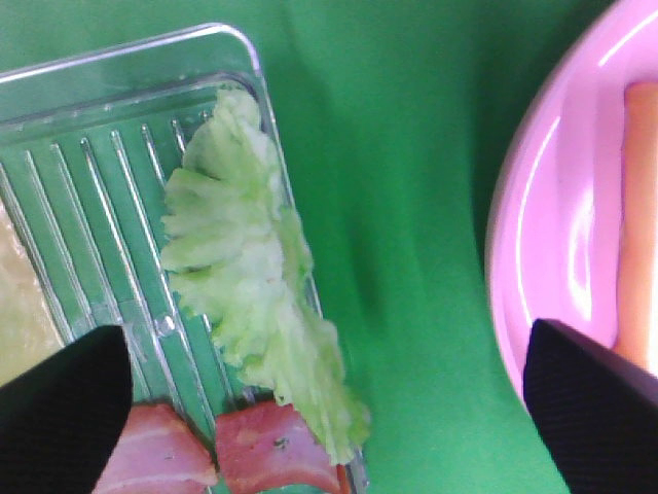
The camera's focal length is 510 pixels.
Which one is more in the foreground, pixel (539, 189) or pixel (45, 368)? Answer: Pixel (45, 368).
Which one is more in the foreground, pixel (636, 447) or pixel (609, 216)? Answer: Pixel (636, 447).
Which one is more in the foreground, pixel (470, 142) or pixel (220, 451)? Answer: Pixel (470, 142).
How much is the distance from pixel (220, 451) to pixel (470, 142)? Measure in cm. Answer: Approximately 15.7 cm.
